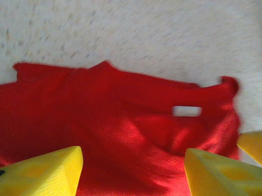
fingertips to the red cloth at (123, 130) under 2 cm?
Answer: no
